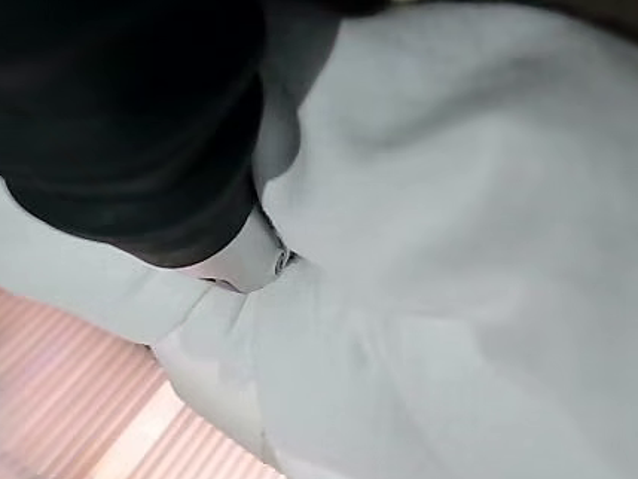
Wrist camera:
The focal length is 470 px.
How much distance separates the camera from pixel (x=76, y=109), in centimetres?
7.8 cm

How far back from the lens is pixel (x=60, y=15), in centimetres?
6.7 cm

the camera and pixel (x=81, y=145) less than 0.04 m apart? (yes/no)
No

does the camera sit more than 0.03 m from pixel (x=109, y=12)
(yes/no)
Yes

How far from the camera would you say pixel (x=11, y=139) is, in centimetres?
8.4 cm

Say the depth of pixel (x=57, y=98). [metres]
0.076 m

